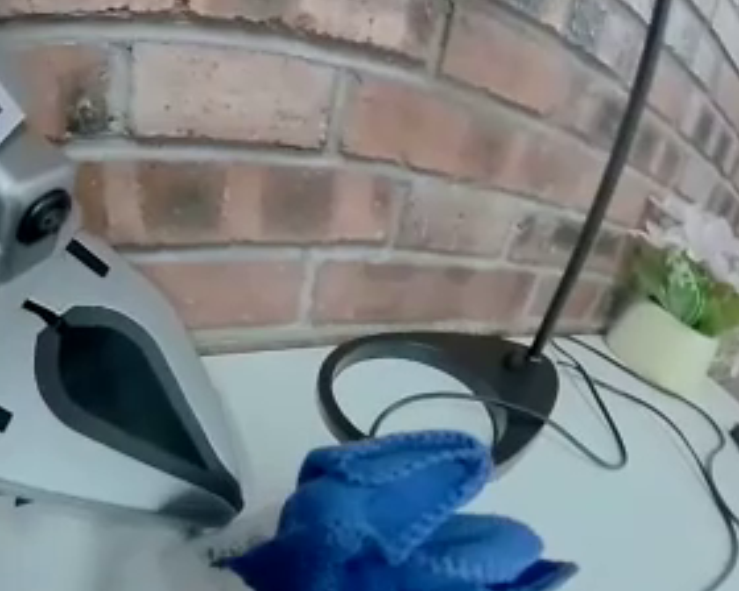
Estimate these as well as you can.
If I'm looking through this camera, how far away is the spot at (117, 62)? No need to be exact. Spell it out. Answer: seventeen centimetres
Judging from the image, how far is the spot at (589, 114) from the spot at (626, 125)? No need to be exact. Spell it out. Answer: nine centimetres
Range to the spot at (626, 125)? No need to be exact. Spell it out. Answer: twenty-four centimetres
